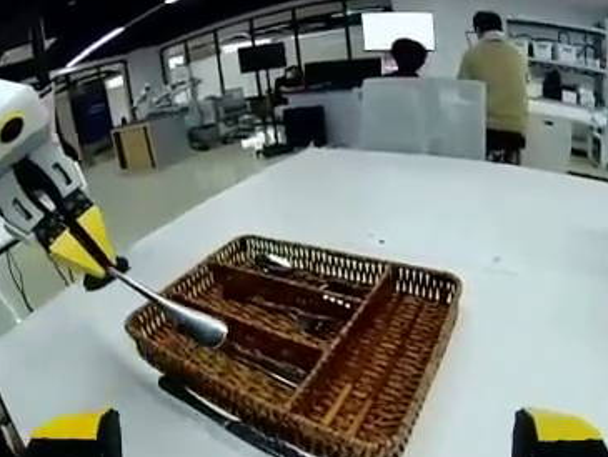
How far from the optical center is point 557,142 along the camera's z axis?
2.276 meters

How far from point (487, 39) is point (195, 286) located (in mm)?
2385

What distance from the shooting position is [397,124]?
3.876 feet

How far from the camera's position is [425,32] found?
2.720 m

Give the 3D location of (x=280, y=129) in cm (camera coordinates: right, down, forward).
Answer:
(-33.6, -144.8, 499.5)

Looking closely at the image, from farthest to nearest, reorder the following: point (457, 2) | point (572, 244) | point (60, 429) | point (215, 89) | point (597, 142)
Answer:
point (215, 89), point (457, 2), point (597, 142), point (572, 244), point (60, 429)

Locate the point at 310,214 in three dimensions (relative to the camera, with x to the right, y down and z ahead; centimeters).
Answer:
(1.4, -3.1, 75.3)

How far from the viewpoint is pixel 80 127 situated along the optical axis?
544.1cm

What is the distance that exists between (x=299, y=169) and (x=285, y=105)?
3887 millimetres

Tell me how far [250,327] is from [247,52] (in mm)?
4436

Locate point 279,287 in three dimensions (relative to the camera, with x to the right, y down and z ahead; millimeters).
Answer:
(-32, 76, 454)

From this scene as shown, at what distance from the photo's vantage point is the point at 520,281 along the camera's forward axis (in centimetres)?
44.8

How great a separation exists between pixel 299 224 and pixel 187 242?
23.3 cm

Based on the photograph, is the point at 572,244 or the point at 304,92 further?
the point at 304,92

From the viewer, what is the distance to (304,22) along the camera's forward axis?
5.393 m

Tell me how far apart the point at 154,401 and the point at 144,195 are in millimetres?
3913

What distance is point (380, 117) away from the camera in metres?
1.210

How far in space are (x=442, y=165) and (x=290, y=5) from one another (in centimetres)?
574.3

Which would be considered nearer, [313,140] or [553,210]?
[553,210]

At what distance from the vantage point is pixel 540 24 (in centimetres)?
360.2

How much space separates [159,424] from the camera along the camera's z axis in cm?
30.7

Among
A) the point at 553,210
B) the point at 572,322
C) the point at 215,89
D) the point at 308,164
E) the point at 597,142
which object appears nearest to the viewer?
the point at 572,322
